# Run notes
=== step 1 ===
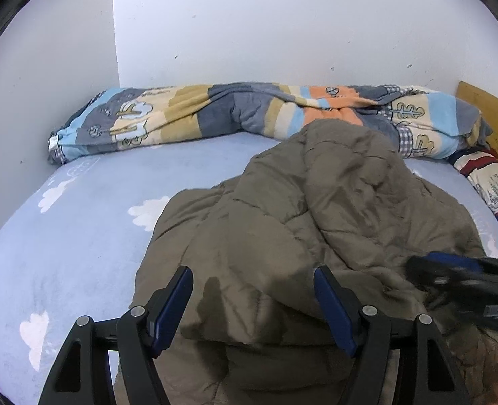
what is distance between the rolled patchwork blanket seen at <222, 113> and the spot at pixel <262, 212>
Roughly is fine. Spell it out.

Four hundred twenty-three millimetres

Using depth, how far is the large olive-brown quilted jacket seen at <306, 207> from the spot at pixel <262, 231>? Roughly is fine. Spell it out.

Forty-three millimetres

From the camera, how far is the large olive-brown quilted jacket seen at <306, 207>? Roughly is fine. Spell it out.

One hundred sixty-seven millimetres

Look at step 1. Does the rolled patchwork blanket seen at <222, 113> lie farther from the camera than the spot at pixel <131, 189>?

Yes

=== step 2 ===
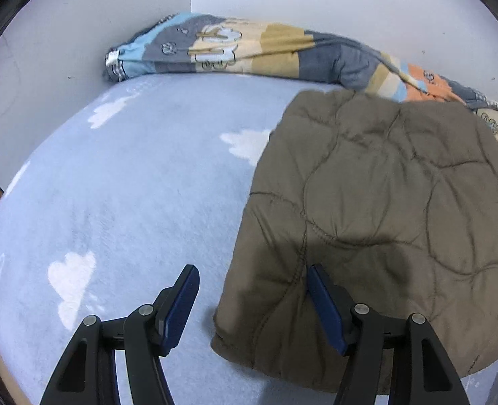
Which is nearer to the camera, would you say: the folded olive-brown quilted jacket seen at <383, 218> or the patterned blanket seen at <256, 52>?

The folded olive-brown quilted jacket

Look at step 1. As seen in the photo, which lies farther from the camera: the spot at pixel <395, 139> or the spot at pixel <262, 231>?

The spot at pixel <395, 139>

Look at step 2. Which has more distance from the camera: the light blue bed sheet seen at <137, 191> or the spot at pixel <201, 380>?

The light blue bed sheet seen at <137, 191>

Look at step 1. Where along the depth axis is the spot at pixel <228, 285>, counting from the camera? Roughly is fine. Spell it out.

One hundred forty-three millimetres

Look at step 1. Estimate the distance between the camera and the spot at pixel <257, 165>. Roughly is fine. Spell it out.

Two hundred fourteen millimetres

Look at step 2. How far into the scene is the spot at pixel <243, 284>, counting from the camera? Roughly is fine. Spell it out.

One hundred seven millimetres

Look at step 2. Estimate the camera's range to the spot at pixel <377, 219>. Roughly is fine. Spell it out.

One hundred twelve millimetres

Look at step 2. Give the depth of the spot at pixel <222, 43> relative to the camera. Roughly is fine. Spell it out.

Four hundred eighteen millimetres

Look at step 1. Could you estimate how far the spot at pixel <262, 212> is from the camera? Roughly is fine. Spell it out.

One hundred sixty-eight millimetres

